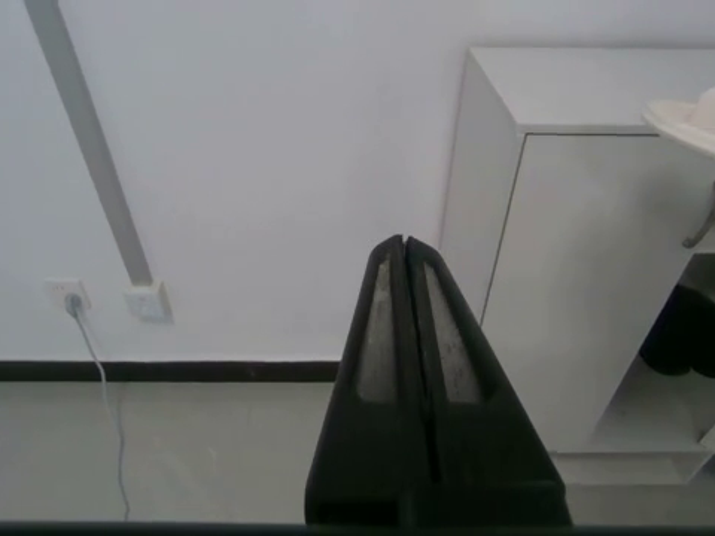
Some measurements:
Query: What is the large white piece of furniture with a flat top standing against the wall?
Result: A cabinet
Query: How far is it from the point at (258,231) over to the curved handle located at (708,218)? I need it in centimetres. Roughly is fine. Tell me briefly.
Result: Around 67 cm.
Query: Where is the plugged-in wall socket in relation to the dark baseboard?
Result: The socket is on the wall above the dark baseboard.
Query: Is the curved handle located at (708,218) farther from the camera than the point at (638,341), or is it the other way around? Tell me briefly.
Result: I'd go with the point at (638,341).
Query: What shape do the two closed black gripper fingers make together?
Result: A tall, tapering triangle
Query: How far from the camera would you say the point at (102,79) is? I need it in centimetres. Roughly is fine. Tell me briefly.
Result: I'd say 72 cm.
Query: What distance is there between the point at (712,246) and the point at (102,79)? I need it in centimetres. Roughly is fine. Tell me briefly.
Result: Approximately 89 cm.
